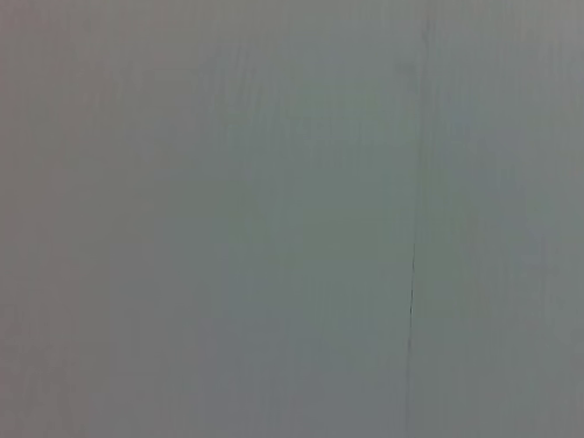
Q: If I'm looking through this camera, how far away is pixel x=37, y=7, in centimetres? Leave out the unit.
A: 44.9
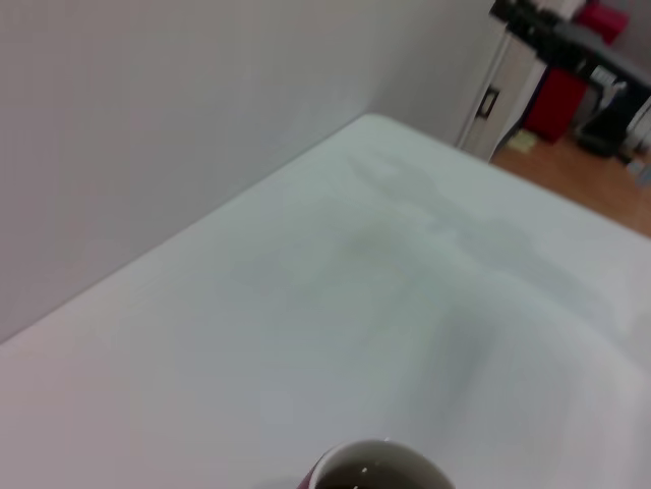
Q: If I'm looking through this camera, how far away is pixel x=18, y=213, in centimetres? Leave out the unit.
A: 36.2
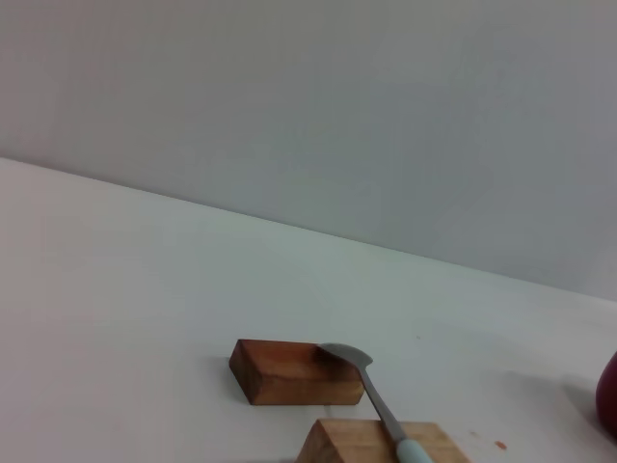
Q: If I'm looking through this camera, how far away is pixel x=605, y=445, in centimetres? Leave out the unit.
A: 35.4
